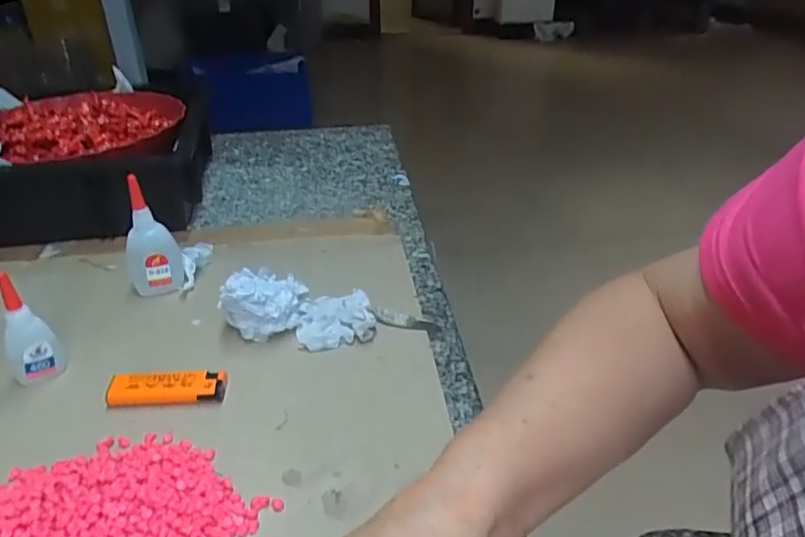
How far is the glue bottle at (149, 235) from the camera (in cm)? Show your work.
Edges: (135, 174), (154, 295)
Physical size: about 10.7 cm
Size in the image = sqrt((154 - 135)^2 + (295 - 174)^2) = 122 px
Focal length: about 600 px
Depth = focal length * physical size / size in the image = 600 * 10.7 / 122 = 52.6 cm
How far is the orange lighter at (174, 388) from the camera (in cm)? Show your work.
Edges: (105, 391), (227, 385)
Physical size: about 8.6 cm
Size in the image = sqrt((227 - 105)^2 + (391 - 385)^2) = 122 px
Depth = focal length * physical size / size in the image = 600 * 8.6 / 122 = 42.3 cm
